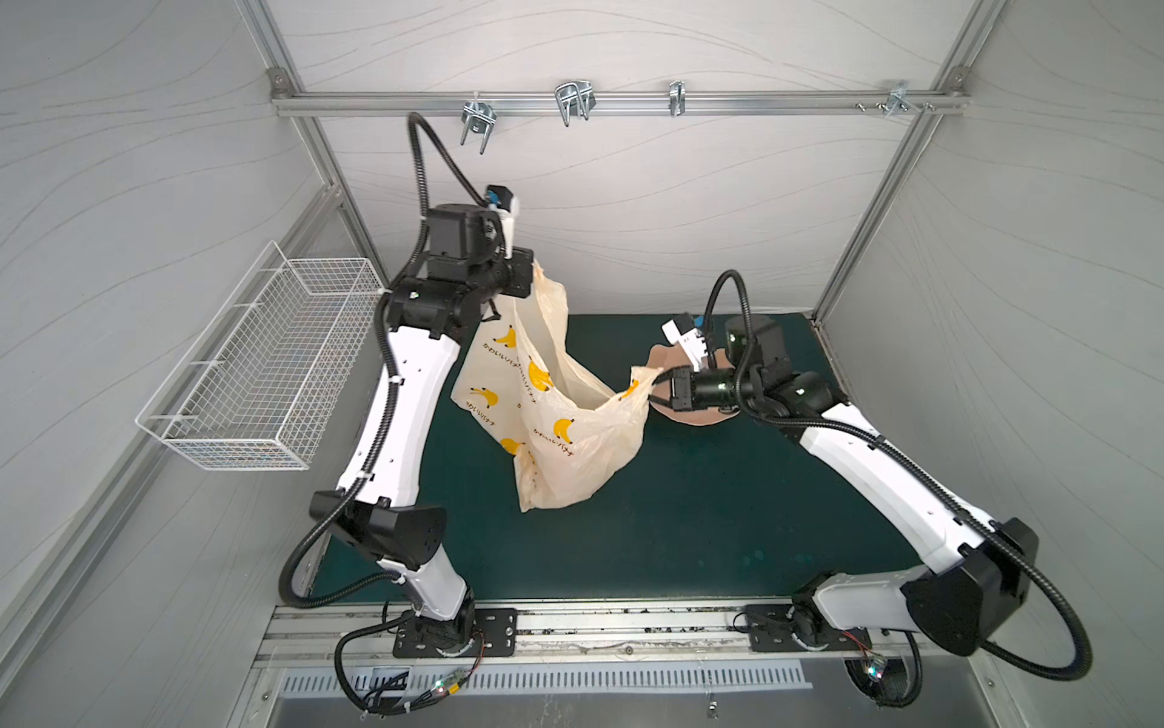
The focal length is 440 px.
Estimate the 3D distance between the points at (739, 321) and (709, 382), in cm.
9.7
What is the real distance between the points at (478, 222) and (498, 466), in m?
0.541
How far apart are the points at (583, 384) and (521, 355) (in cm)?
16.1
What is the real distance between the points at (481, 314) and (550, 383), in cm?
20.7
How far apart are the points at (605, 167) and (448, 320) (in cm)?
61.9
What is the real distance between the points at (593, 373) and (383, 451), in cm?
45.5
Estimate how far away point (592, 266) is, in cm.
112.0
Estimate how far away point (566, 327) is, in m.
0.810
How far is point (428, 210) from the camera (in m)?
0.502
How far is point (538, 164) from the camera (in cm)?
93.7
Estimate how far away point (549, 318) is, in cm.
76.8
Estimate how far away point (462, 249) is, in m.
0.510
